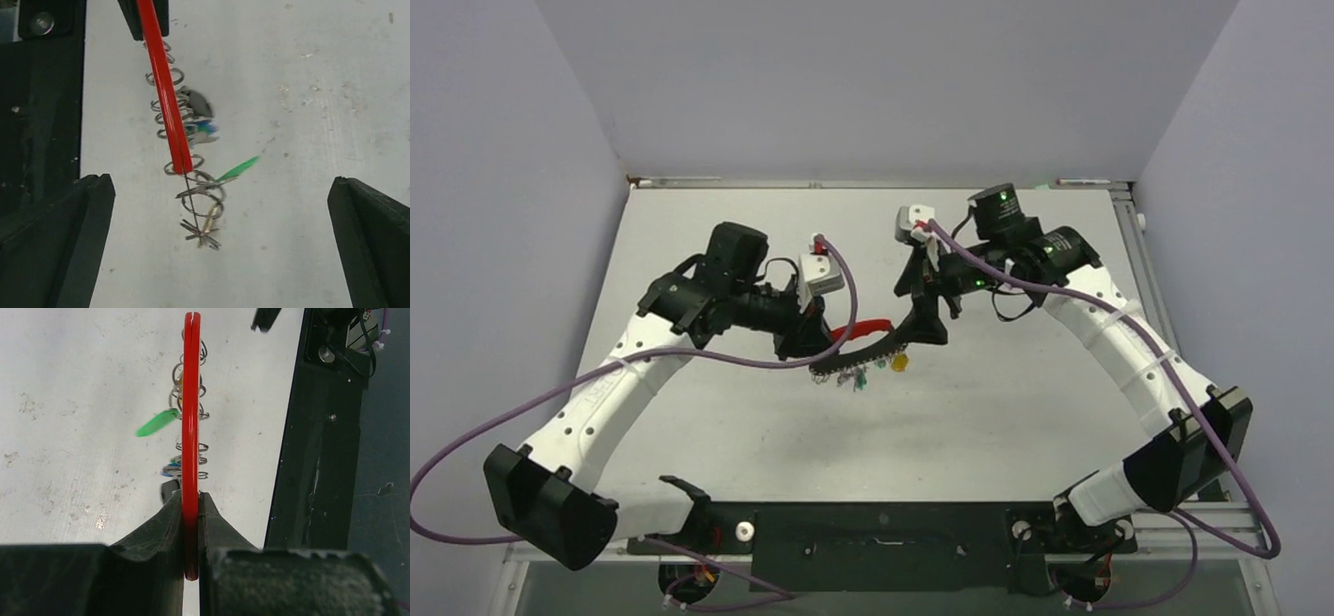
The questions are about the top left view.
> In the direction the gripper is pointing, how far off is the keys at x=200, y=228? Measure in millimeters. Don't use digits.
One hundred twelve millimetres
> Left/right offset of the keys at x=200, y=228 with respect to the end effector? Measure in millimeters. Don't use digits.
Twenty-five millimetres left
